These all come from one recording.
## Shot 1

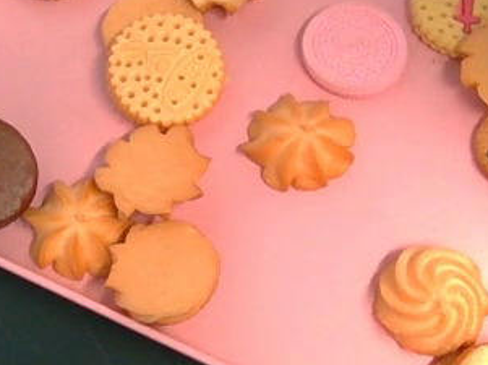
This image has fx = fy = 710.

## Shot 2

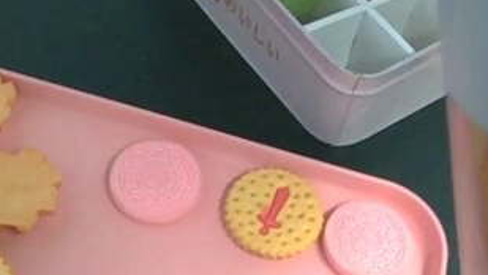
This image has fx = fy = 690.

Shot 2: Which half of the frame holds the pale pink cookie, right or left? left
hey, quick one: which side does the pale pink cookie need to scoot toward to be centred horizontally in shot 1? left
